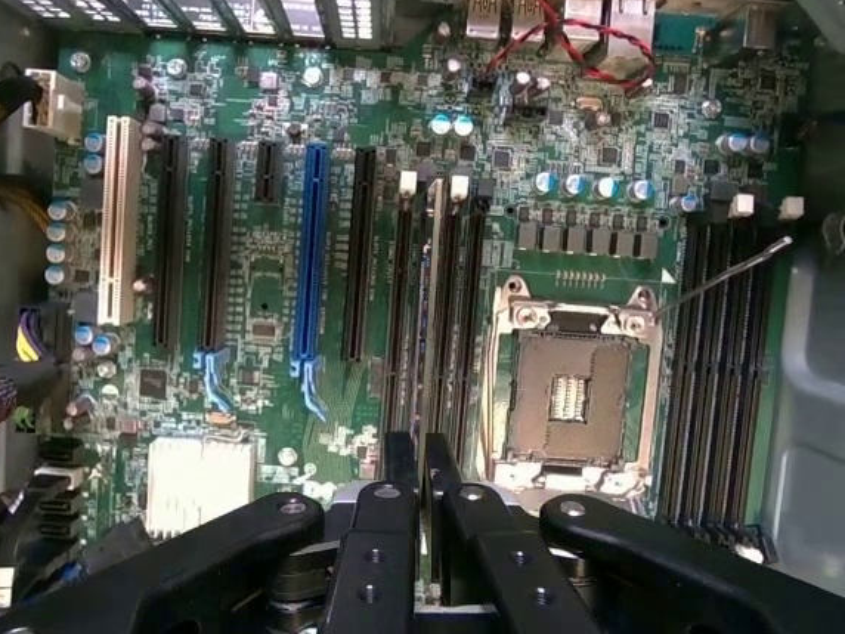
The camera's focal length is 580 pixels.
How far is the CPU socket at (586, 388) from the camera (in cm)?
25.8
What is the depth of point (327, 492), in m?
0.259
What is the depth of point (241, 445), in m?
0.252
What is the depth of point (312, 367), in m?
0.241
